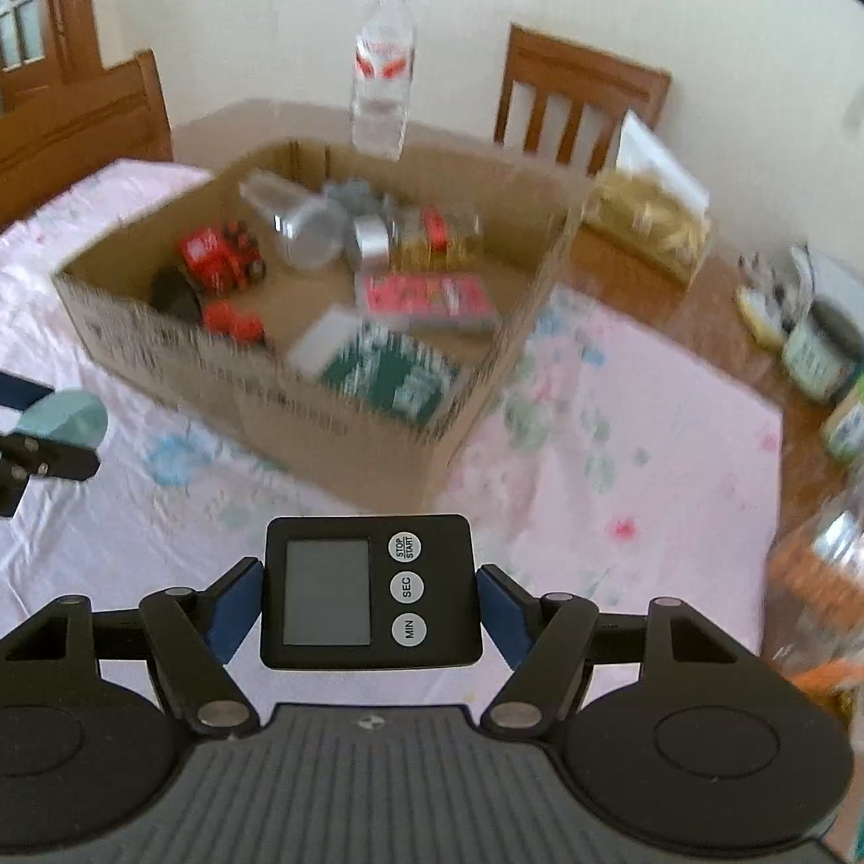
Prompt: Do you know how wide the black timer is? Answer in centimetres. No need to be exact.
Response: 6 centimeters.

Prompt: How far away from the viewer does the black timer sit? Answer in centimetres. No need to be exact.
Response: 13 centimeters.

